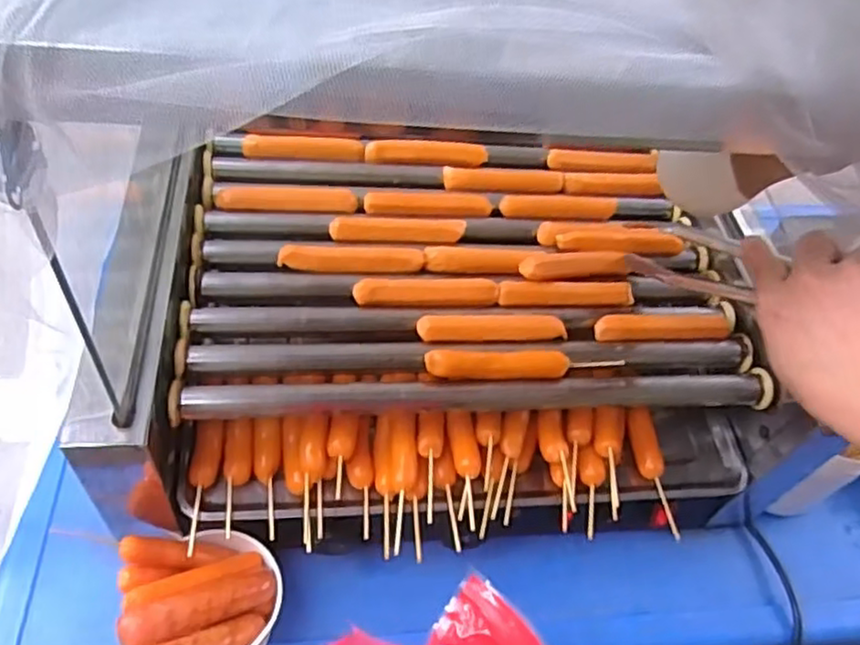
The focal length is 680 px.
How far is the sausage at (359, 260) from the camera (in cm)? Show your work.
Edges: (277, 257), (424, 261)
Real size ≈ 12.5 cm
Apparent size = √((424 − 277)² + (261 − 257)²) = 147 px
Distance from the camera = focal length × real size / apparent size = 680 × 12.5 / 147 = 57.8 cm
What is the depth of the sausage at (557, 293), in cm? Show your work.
Edges: (498, 293), (632, 293)
Real size ≈ 11.3 cm
Apparent size = 632 − 498 = 134 px
Distance from the camera = focal length × real size / apparent size = 680 × 11.3 / 134 = 57.3 cm
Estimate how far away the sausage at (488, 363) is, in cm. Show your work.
Edges: (424, 364), (569, 364)
Real size ≈ 11.1 cm
Apparent size = 569 − 424 = 145 px
Distance from the camera = focal length × real size / apparent size = 680 × 11.1 / 145 = 52.1 cm
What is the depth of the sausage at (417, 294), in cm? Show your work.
Edges: (352, 293), (498, 293)
Real size ≈ 12.1 cm
Apparent size = 498 − 352 = 146 px
Distance from the camera = focal length × real size / apparent size = 680 × 12.1 / 146 = 56.4 cm
